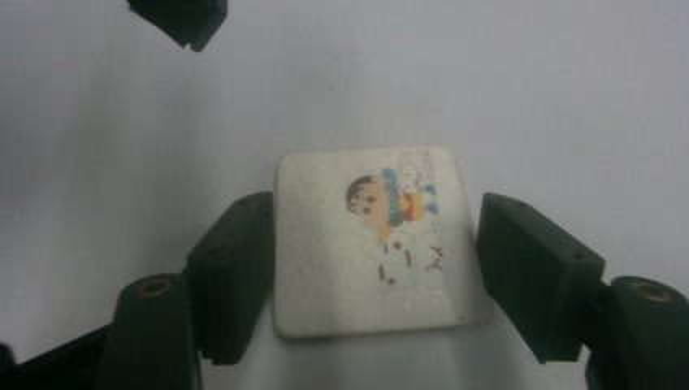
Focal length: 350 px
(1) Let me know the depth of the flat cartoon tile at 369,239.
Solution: 110 millimeters
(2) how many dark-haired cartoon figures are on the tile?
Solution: Just one
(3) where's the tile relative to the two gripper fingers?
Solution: The tile is between the left and right gripper fingers.
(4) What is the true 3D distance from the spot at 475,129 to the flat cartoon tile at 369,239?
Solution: 64 millimeters
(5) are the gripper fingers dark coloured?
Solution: Yes, the gripper fingers are dark, close to black.
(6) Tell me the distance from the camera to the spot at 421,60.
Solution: 154 millimeters
